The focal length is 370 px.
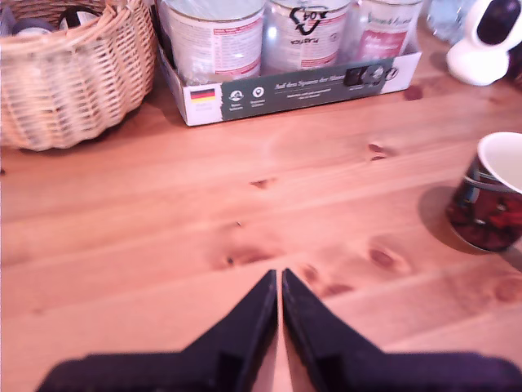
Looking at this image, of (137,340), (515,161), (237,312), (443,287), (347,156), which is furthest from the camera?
(347,156)

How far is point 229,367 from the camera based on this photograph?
0.214ft

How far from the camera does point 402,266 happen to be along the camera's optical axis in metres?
0.323

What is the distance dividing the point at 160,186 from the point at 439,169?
298 mm

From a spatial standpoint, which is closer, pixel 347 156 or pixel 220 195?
pixel 220 195

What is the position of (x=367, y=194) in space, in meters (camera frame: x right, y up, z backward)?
(0.109, 0.001, -0.377)

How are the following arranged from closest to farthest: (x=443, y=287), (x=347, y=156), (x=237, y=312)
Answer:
(x=237, y=312) → (x=443, y=287) → (x=347, y=156)

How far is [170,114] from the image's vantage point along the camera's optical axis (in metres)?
0.439

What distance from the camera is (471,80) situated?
52.4 centimetres

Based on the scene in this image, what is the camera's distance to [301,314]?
9.6 centimetres

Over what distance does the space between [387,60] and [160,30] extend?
272 mm

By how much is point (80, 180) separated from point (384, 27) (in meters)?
0.367

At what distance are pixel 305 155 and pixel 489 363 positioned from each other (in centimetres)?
36.3

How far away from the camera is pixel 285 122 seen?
17.49 inches

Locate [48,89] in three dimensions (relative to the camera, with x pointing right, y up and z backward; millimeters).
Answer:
(-181, 92, -320)

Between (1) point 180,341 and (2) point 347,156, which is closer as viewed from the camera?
(1) point 180,341

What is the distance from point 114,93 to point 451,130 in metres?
0.389

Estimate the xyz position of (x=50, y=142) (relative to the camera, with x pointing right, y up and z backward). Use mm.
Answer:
(-203, 52, -362)

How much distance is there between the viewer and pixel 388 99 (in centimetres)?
49.3

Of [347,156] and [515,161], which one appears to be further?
[347,156]

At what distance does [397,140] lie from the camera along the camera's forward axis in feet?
1.438

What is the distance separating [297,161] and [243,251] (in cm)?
13.0

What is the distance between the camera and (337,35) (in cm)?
41.2
